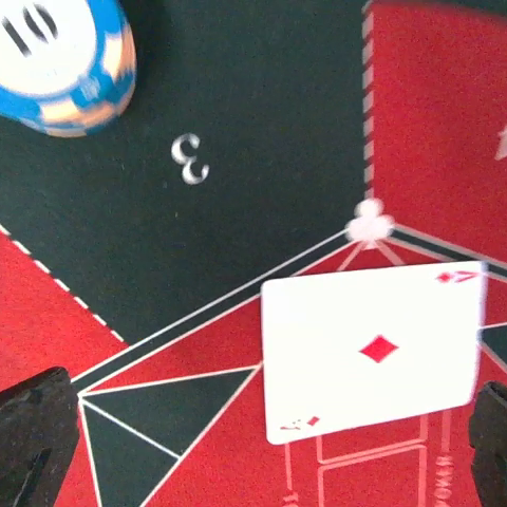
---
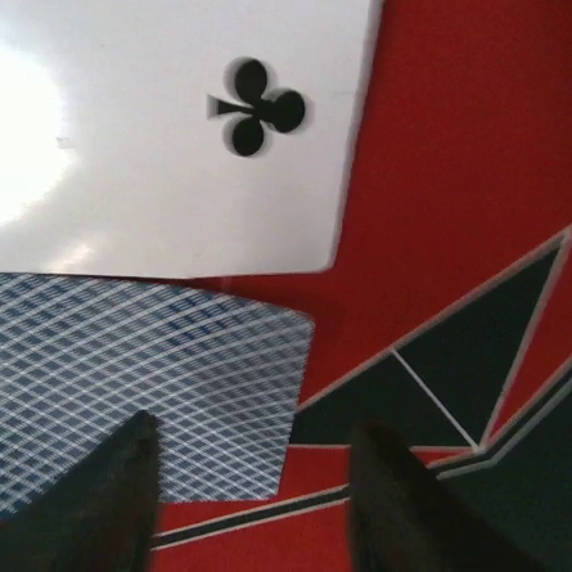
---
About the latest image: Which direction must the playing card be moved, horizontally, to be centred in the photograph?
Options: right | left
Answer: right
